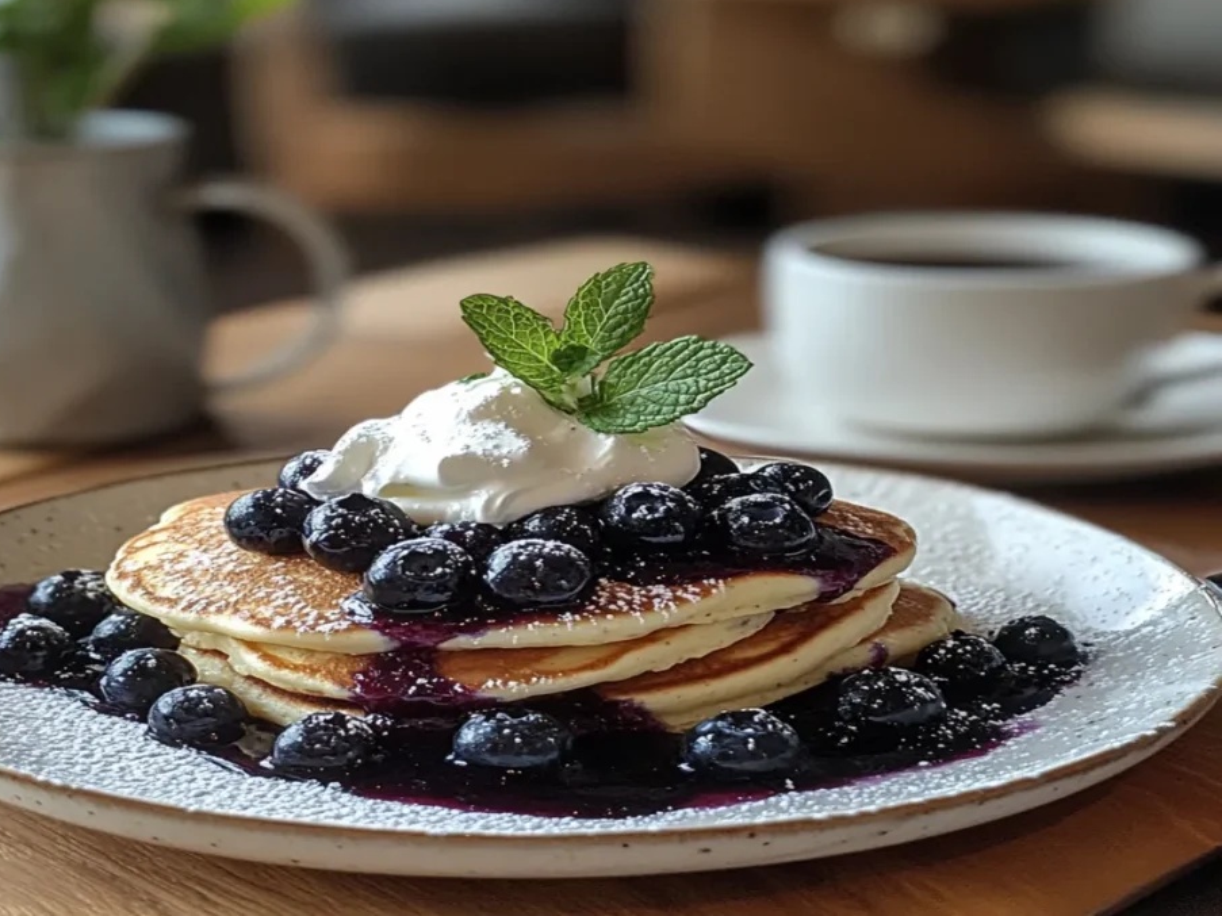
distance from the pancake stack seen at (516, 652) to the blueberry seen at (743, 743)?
3.7 cm.
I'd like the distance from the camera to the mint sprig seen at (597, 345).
41.5 cm.
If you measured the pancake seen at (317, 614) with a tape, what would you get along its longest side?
10.9 cm.
